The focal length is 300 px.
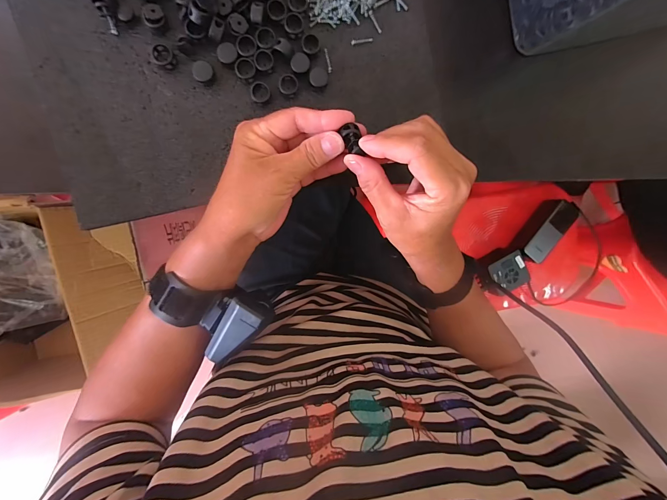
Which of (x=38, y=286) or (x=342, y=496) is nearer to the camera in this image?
(x=342, y=496)

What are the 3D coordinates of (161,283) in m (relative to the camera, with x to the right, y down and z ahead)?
(-0.133, 0.026, 0.227)

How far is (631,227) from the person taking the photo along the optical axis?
2.208ft

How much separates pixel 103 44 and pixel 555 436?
47.0 centimetres

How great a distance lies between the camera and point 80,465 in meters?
0.21

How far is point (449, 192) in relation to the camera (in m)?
0.20

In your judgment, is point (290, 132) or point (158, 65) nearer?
point (290, 132)

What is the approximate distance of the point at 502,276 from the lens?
0.58 m

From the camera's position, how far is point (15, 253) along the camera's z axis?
16.78 inches

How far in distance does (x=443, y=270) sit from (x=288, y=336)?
0.553ft

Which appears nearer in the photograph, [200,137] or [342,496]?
[342,496]

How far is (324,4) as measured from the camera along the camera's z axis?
258 mm

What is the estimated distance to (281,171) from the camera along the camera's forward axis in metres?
0.21

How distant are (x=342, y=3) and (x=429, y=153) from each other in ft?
0.58

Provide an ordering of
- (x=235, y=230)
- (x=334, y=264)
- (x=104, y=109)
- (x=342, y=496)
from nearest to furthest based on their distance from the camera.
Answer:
(x=342, y=496) < (x=235, y=230) < (x=104, y=109) < (x=334, y=264)

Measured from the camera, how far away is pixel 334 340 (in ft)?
1.03

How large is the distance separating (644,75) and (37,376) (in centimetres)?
106.4

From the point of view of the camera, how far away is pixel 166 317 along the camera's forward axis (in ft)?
0.76

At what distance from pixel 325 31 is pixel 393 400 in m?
0.32

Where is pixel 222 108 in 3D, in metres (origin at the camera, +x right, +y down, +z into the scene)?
(-0.099, -0.126, 0.263)

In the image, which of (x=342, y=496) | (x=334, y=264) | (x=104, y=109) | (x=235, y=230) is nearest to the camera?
(x=342, y=496)

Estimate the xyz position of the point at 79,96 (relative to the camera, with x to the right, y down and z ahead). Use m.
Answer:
(-0.208, -0.126, 0.242)

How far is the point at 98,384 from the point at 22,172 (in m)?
0.19
